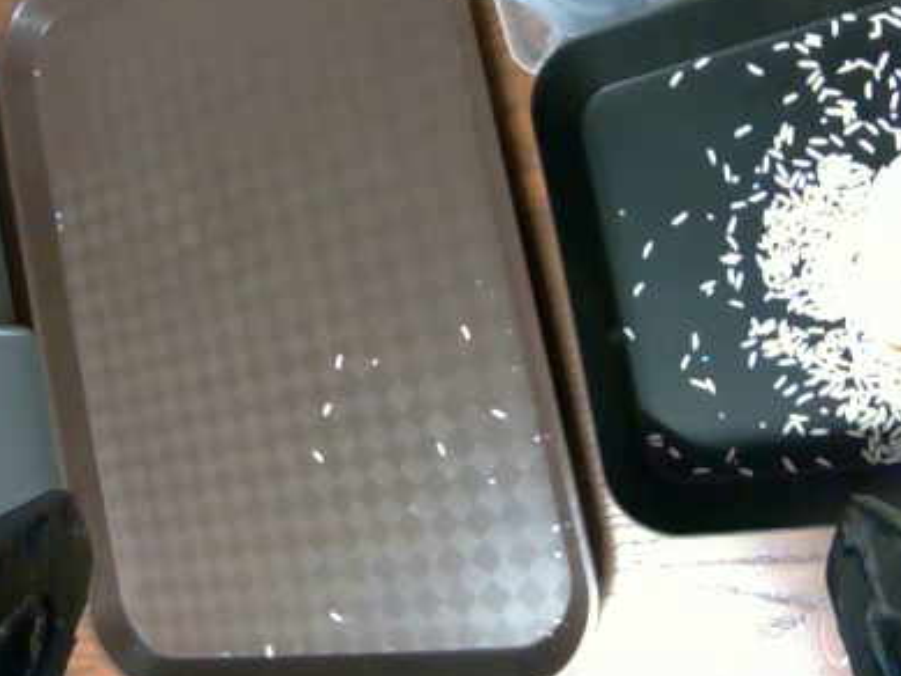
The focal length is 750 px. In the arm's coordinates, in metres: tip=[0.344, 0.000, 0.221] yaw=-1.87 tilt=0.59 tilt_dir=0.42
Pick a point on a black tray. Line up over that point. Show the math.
Black tray: pixel (628, 128)
Where the gripper would land: (681, 377)
Gap right in the image ~ -0.021 m
Gap up in the image ~ 0.103 m
Image right, in the arm's axes = (cos(yaw), sin(yaw)) = (cos(-1.87), sin(-1.87)) = (-0.295, -0.956)
Image up, in the arm's axes = (-sin(yaw), cos(yaw)) = (0.956, -0.295)
Move = gap right * image right + gap up * image up = -0.021 * (-0.295, -0.956) + 0.103 * (0.956, -0.295) = (0.105, -0.010) m
Goal = tip + move = (0.344, 0.000) + (0.105, -0.010) = (0.449, -0.010) m
Length of the move = sqrt(0.105**2 + (-0.010)**2) = 0.105 m
Lined up before the move (within 0.02 m)? 0.105 >= 0.02, so no
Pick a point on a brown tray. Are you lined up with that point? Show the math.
Brown tray: pixel (267, 228)
Where the gripper would land: (681, 377)
Gap right in the image ~ -0.206 m
Gap up in the image ~ 0.066 m
Image right, in the arm's axes = (cos(yaw), sin(yaw)) = (cos(-1.87), sin(-1.87)) = (-0.295, -0.956)
Image up, in the arm's axes = (-sin(yaw), cos(yaw)) = (0.956, -0.295)
Move = gap right * image right + gap up * image up = -0.206 * (-0.295, -0.956) + 0.066 * (0.956, -0.295) = (0.124, 0.177) m
Goal = tip + move = (0.344, 0.000) + (0.124, 0.177) = (0.468, 0.177) m
Length of the move = sqrt(0.124**2 + 0.177**2) = 0.216 m
Lined up (within 0.02 m)? 0.216 >= 0.02, so no
